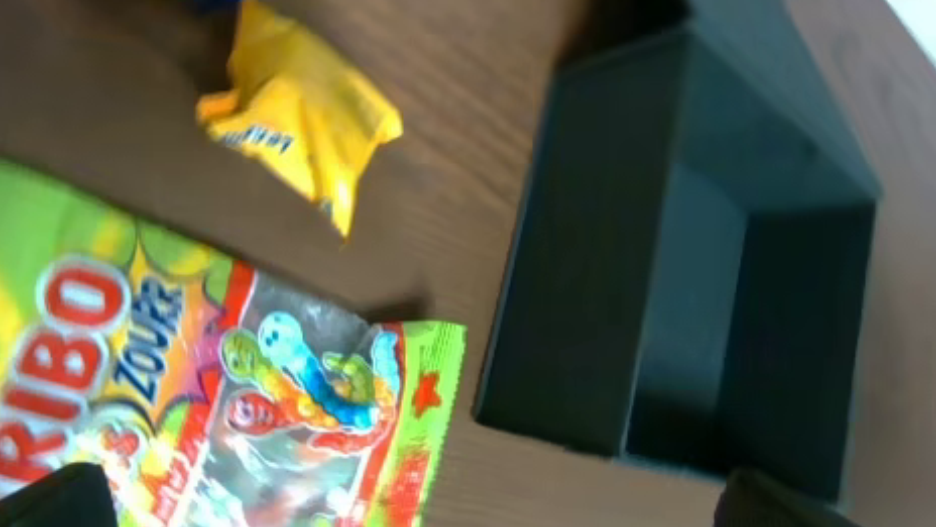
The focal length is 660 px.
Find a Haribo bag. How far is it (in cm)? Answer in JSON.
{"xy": [105, 348], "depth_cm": 20.1}
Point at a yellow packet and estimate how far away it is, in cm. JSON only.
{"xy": [303, 116], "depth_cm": 22.3}
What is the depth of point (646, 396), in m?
0.375
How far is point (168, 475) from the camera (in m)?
0.204
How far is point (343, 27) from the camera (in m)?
0.269
